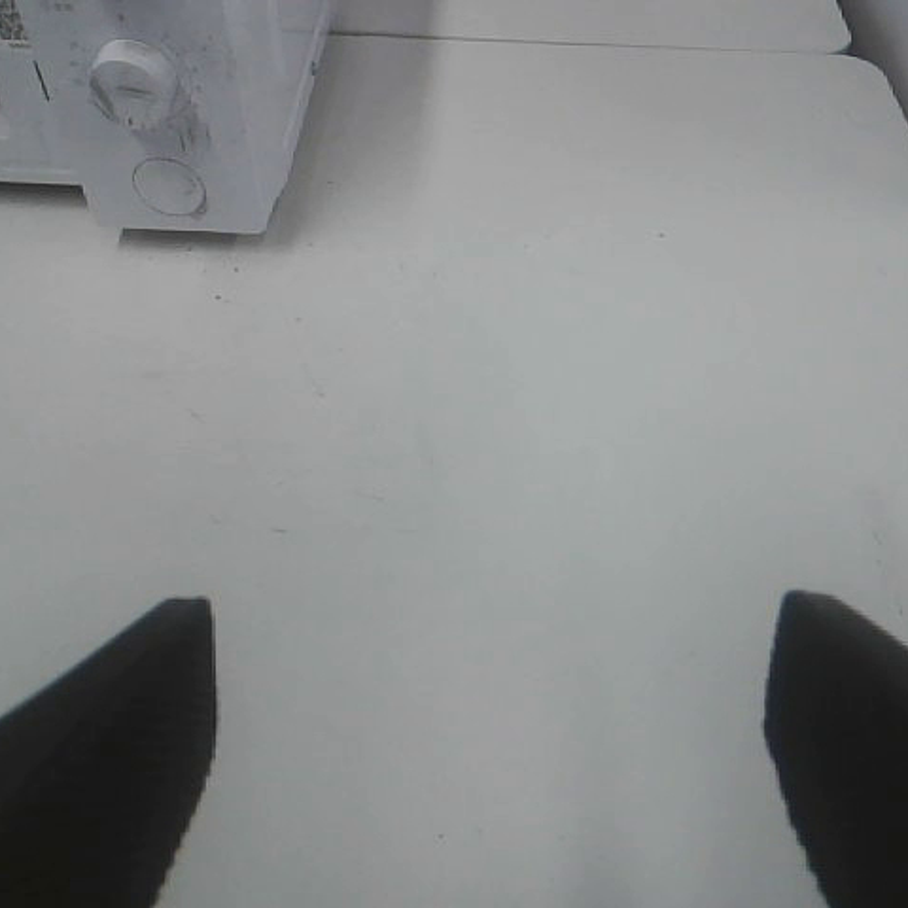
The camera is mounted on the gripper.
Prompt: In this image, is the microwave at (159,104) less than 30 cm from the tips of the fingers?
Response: No

